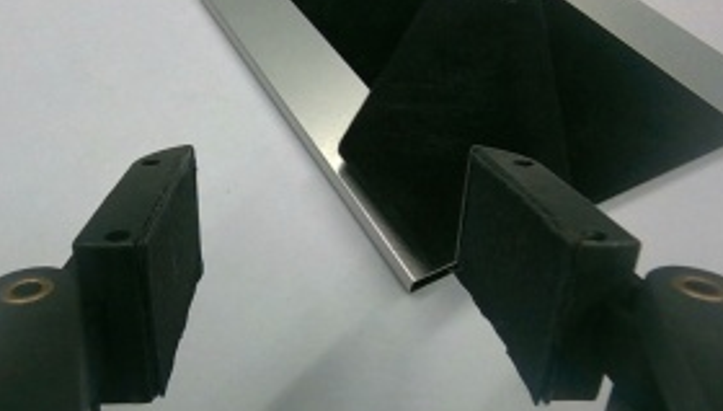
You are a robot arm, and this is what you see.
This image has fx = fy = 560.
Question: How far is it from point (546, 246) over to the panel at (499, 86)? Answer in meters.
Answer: 0.125

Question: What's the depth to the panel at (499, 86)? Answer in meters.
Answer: 0.199

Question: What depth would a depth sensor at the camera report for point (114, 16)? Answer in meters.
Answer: 0.214

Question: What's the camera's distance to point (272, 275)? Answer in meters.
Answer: 0.148

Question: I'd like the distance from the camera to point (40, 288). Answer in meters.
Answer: 0.070

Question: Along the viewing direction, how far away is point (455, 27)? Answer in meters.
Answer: 0.219

